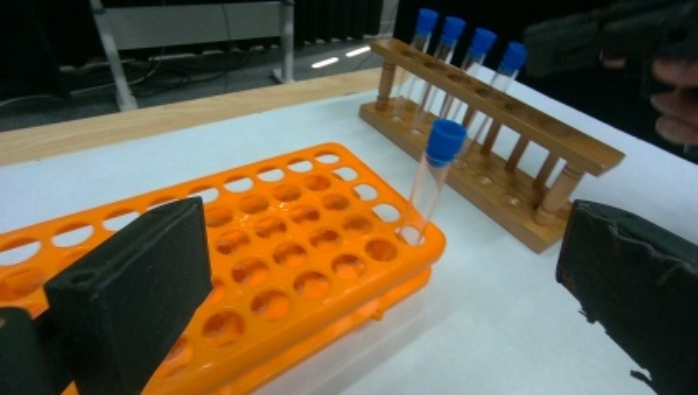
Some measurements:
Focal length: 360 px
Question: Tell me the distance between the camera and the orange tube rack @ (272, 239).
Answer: 19.6 centimeters

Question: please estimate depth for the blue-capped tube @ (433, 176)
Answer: 17.8 centimeters

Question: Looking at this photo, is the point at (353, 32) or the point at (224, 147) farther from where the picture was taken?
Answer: The point at (353, 32)

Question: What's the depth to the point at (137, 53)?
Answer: 183.7 centimeters

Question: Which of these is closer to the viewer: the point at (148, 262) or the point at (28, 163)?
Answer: The point at (148, 262)

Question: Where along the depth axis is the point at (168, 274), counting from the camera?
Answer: 7.1 centimeters

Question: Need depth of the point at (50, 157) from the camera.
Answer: 33.1 centimeters

